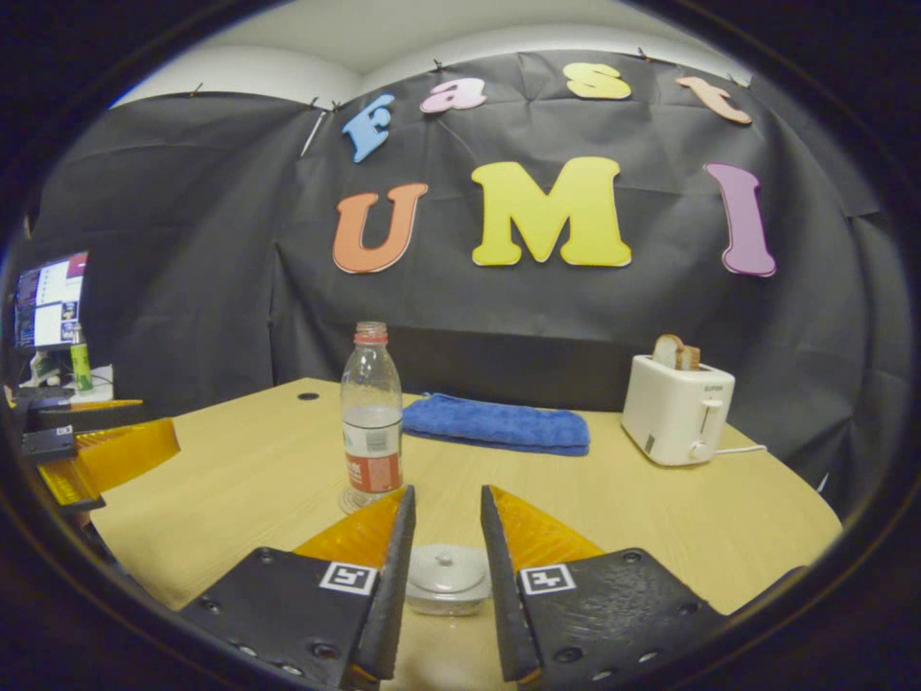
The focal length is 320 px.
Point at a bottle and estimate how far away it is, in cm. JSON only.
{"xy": [370, 392], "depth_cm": 26.7}
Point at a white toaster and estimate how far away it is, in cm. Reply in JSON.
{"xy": [677, 399], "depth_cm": 37.1}
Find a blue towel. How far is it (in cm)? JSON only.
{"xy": [447, 418], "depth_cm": 52.3}
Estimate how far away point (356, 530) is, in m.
0.103
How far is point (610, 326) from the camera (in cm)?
60.9
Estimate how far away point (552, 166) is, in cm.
57.7
